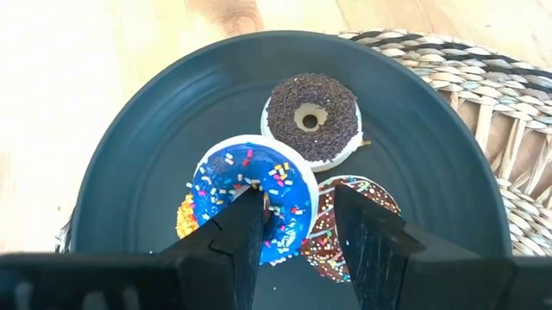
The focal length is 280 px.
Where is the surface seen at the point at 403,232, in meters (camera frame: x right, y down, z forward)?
(0.031, 0.019, 0.068)

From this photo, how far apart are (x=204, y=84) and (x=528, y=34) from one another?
180 millimetres

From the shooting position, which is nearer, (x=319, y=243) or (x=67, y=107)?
(x=319, y=243)

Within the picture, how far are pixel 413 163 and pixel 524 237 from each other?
66 mm

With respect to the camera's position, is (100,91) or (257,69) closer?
(257,69)

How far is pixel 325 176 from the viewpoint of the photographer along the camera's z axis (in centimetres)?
14.0

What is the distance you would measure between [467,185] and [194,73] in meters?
0.140

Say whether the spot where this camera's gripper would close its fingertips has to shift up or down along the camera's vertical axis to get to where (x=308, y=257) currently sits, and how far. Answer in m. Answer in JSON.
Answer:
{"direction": "down", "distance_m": 0.028}

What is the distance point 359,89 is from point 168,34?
13.1cm

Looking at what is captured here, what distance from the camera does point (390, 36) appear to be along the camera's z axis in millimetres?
160

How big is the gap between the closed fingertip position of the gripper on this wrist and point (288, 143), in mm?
34

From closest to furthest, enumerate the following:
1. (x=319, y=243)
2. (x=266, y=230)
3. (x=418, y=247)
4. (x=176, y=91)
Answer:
(x=418, y=247) < (x=266, y=230) < (x=319, y=243) < (x=176, y=91)

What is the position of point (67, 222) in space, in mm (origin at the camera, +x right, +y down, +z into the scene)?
(-130, 43, 173)

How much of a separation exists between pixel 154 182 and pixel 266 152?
0.089 metres

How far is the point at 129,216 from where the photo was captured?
0.149 meters

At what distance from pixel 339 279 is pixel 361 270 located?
47 mm

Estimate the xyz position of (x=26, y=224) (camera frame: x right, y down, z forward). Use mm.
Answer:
(-160, 46, 178)

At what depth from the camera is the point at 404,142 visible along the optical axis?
0.450 ft

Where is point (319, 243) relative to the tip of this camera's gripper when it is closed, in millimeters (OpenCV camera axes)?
(9, 21, 14)

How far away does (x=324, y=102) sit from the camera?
0.135 meters

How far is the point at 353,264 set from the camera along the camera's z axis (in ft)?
0.286

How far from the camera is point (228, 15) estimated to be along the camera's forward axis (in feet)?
0.595

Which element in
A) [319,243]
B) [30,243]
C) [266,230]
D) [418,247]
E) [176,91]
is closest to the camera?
[418,247]

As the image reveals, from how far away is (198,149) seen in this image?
0.156 m

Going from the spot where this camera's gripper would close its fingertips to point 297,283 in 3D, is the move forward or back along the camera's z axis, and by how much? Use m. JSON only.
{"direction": "forward", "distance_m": 0.032}

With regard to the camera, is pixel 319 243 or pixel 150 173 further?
pixel 150 173

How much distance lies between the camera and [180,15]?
0.610ft
